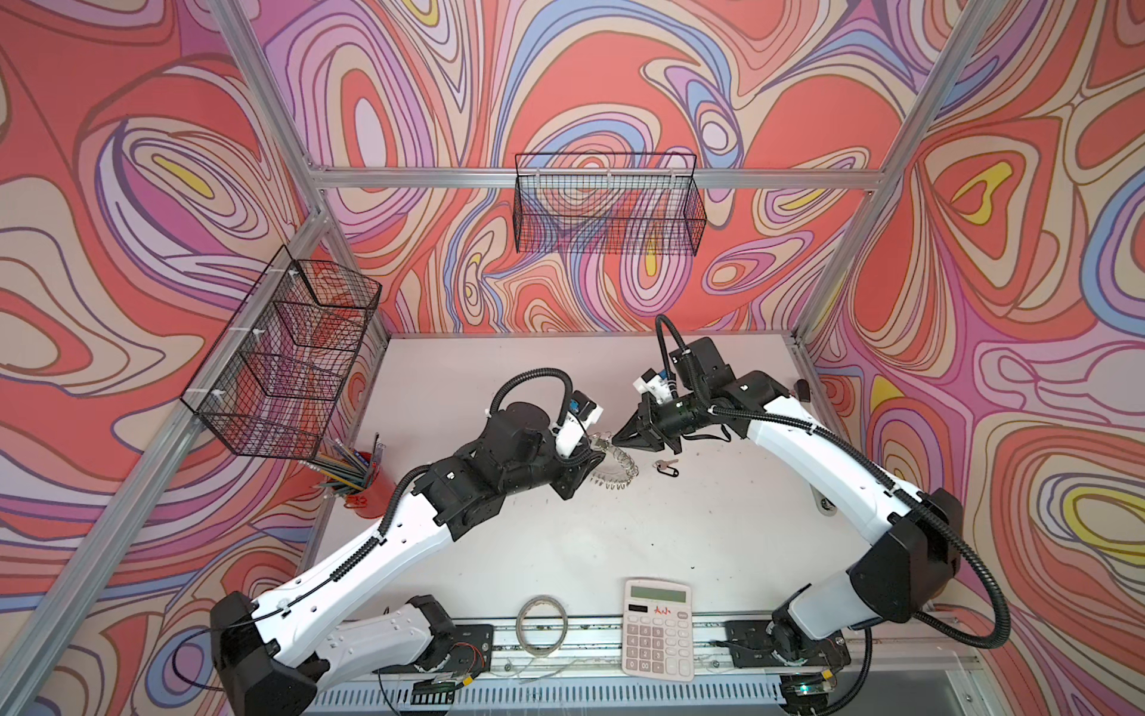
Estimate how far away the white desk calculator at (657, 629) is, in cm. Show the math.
Real size ≈ 12.0 cm
Edge pixels: (622, 629), (692, 629)
Size in the image = 692 − 622 = 70 px
Focal length ≈ 440 px
Depth = focal length × real size / size in the image = 440 × 12.0 / 70 = 75.4 cm
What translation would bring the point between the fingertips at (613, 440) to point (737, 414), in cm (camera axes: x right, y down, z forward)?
14.4, -6.0, -18.3
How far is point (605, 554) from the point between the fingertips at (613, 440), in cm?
25.7
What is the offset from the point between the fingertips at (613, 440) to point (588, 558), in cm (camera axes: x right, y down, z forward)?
-4.1, 24.5, 10.3
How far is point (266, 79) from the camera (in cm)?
77.7
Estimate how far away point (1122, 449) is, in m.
0.534
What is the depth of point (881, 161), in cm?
92.0
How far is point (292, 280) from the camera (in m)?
0.824
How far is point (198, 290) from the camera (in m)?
0.658
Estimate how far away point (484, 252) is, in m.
1.091
